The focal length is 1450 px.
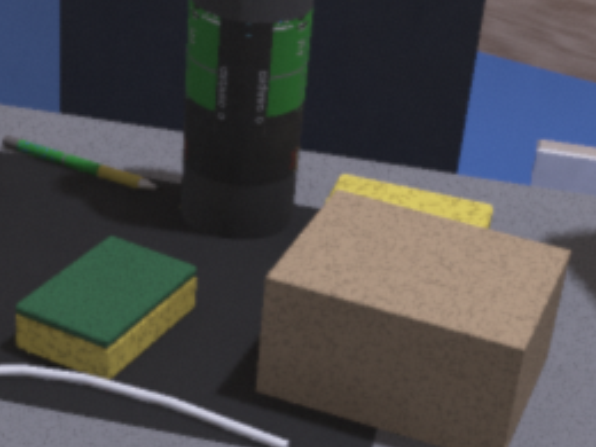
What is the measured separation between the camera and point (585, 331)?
896 mm

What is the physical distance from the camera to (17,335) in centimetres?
82.4

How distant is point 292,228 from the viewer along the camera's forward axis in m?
0.973

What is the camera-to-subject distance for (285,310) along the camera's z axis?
77.8 cm
